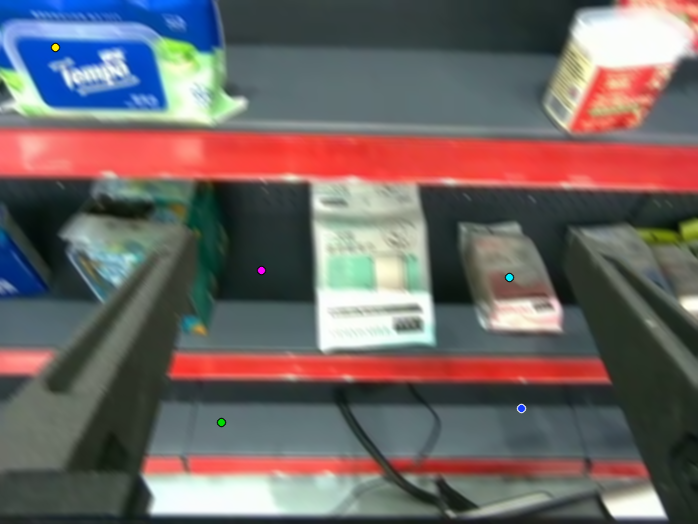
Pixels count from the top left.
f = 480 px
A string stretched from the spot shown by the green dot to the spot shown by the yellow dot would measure 87 centimeters.
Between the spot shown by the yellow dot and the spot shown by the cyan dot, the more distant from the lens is the spot shown by the cyan dot.
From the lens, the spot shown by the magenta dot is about 80 centimeters away.
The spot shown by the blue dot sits 108 centimeters from the camera.
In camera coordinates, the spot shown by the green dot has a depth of 103 centimeters.
